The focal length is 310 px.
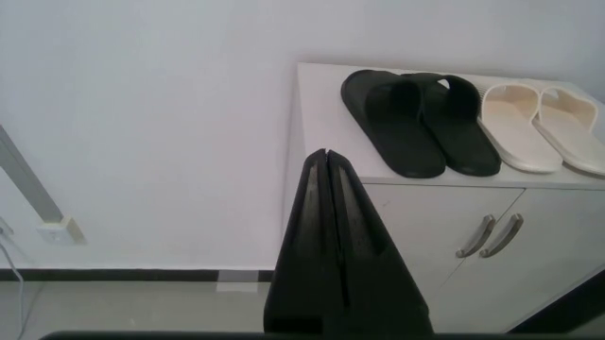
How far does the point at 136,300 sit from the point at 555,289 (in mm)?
1121

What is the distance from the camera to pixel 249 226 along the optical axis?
2.888ft

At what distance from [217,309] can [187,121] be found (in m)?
0.665

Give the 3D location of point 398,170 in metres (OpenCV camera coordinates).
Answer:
(0.112, -0.003, 0.351)

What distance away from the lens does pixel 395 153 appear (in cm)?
36.4

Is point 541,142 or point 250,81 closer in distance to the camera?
point 541,142

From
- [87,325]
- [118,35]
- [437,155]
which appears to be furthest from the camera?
[87,325]

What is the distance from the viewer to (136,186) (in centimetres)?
75.3

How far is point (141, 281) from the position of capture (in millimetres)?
1027

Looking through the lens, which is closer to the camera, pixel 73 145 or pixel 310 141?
pixel 310 141

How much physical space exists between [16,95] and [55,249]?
0.518m

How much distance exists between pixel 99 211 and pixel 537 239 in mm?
954

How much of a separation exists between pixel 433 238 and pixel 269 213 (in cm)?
49.1

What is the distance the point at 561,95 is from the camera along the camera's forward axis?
18.64 inches

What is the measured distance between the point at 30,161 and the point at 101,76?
302 millimetres

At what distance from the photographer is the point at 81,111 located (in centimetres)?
61.5

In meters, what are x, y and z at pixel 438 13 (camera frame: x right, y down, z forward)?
(0.249, -0.287, 0.548)

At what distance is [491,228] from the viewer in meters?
0.430

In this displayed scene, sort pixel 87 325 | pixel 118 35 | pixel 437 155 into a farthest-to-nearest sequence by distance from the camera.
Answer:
1. pixel 87 325
2. pixel 118 35
3. pixel 437 155

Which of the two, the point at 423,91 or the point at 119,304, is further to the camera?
the point at 119,304

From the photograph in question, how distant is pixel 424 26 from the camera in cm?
56.2

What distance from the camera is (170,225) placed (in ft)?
2.816

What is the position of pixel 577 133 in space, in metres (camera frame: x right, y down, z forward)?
(0.409, -0.058, 0.447)
